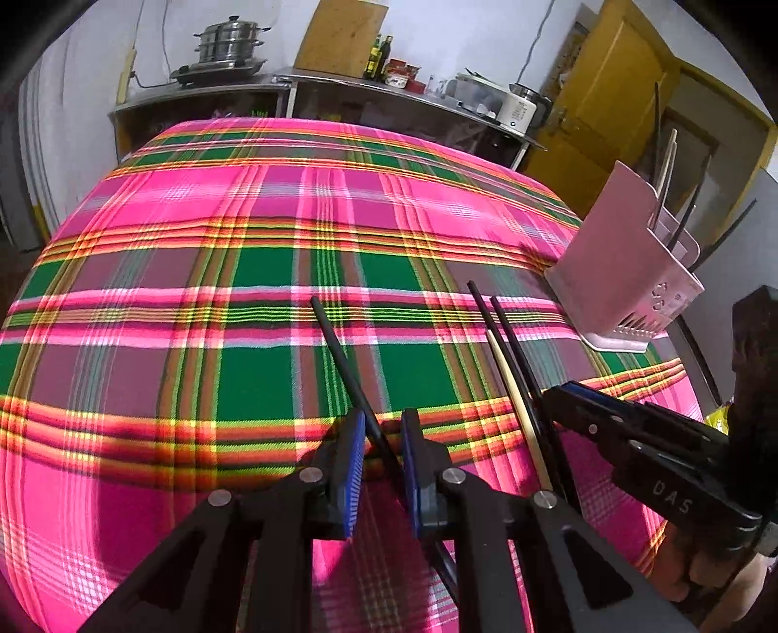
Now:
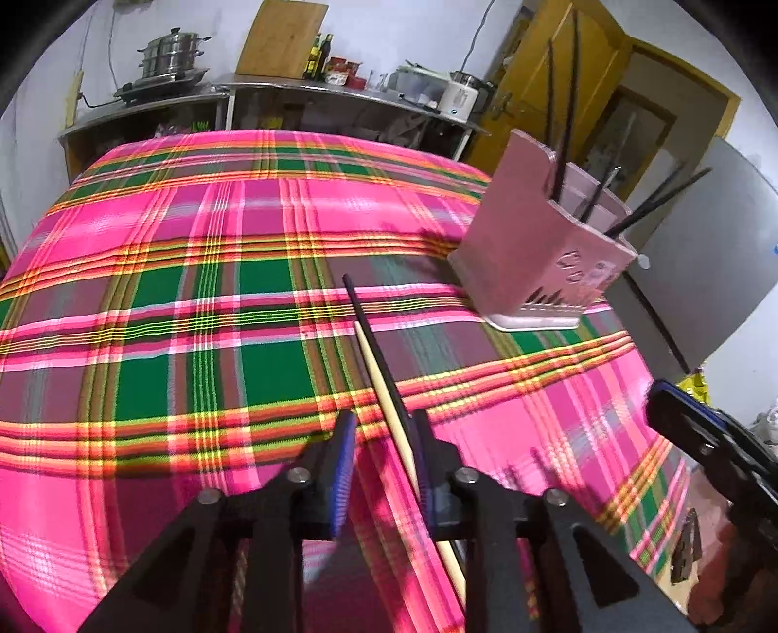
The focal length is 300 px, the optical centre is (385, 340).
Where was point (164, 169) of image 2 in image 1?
[246, 147]
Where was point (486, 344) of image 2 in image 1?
[586, 362]
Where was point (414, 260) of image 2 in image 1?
[520, 273]
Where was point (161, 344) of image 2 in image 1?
[277, 333]
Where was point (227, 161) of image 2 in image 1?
[318, 148]
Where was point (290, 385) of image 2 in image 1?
[433, 390]
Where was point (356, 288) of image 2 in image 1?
[482, 296]
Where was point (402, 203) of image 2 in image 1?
[497, 214]
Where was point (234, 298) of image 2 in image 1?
[361, 290]
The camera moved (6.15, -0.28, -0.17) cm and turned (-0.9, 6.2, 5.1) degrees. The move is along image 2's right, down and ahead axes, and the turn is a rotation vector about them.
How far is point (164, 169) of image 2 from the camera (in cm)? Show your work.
In image 1: (246, 147)
Lens distortion: too large to triangulate
Estimated depth: about 24.3 cm
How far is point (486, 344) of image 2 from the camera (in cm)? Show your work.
In image 1: (586, 362)
Lens distortion: too large to triangulate
Estimated depth: about 21.7 cm
